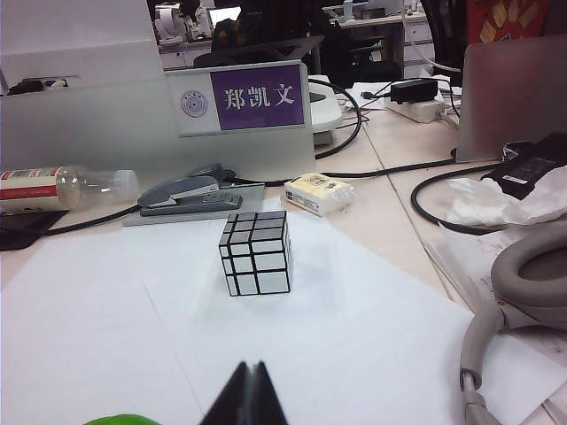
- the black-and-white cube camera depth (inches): 13.8
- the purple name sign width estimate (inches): 3.1
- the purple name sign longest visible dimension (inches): 4.7
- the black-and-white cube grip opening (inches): 2.4
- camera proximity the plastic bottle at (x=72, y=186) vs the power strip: plastic bottle
